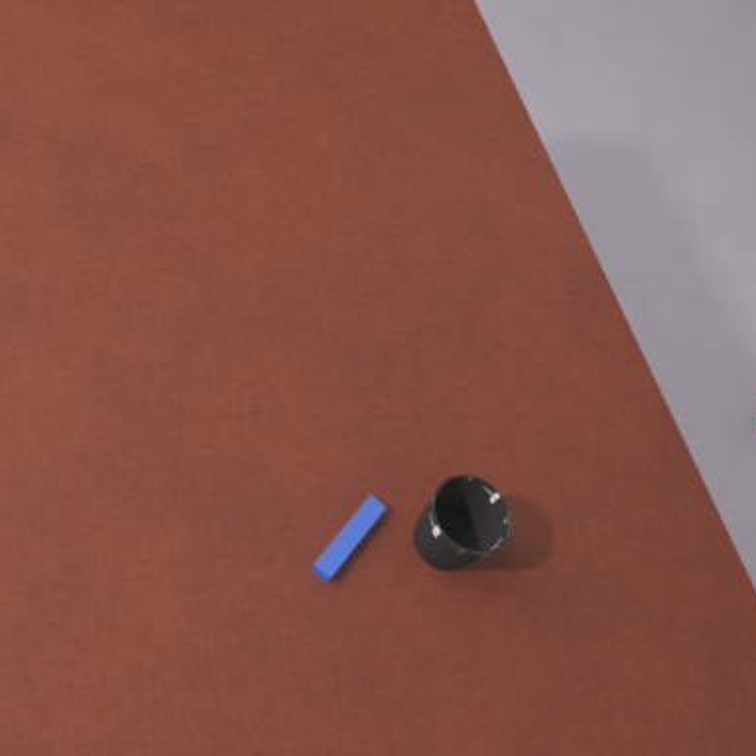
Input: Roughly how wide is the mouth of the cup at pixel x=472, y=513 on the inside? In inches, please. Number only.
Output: 1.9
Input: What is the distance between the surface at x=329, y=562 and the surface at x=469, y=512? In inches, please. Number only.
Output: 4.0
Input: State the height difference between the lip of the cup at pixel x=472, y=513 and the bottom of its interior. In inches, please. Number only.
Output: 1.7
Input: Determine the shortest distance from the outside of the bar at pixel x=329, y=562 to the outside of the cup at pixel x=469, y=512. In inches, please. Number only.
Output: 0.9
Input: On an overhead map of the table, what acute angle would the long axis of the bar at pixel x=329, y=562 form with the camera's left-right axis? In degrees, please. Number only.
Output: 55
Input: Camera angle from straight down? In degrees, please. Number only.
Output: 37
